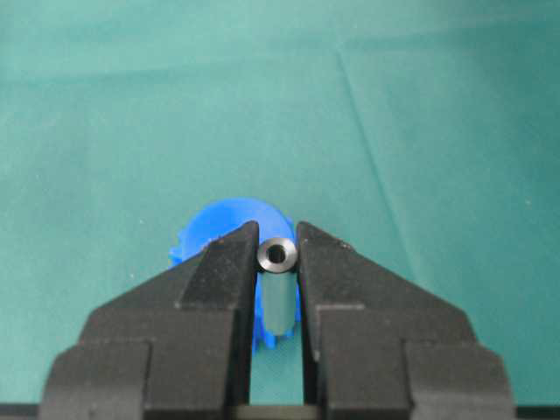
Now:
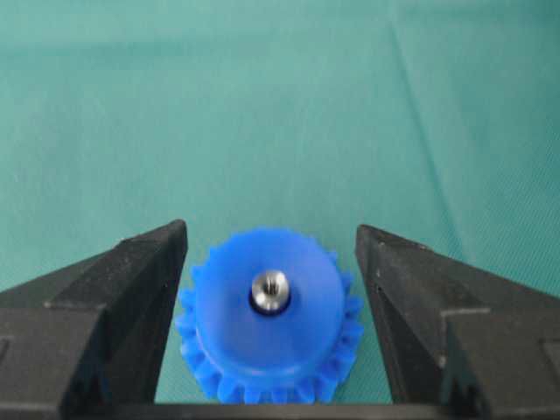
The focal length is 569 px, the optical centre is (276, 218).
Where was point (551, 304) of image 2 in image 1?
on the gripper
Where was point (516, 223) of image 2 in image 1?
[437, 201]
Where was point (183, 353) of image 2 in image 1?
hidden
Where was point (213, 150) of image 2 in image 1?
[196, 153]
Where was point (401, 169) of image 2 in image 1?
[346, 163]
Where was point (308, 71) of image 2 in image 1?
[272, 90]
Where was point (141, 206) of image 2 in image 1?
[138, 196]
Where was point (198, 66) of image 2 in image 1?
[183, 88]
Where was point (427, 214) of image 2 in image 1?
[367, 197]
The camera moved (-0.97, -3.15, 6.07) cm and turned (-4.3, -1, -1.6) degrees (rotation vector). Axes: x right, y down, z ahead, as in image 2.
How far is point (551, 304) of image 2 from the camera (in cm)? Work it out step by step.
In image 1: it moves with the camera, so can't triangulate
Depth ≈ 9.9 cm
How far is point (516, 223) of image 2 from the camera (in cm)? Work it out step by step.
In image 1: (437, 201)
Lens distortion: small
Without the rotation = (437, 201) rotated by (4.3, 1, 1.6) degrees = (450, 163)
Disparity in x = 450 - 516 = -66 px
Pixels from centre = 450 - 276 = 174 px
Depth = (focal length * move right - pixels from centre * move ahead) / disparity = (569 * (-0.97) - 174 * 6.07) / (-66) = (-551.93 - 1056.18) / (-66) = -1608.11 / (-66) = 24.4 cm
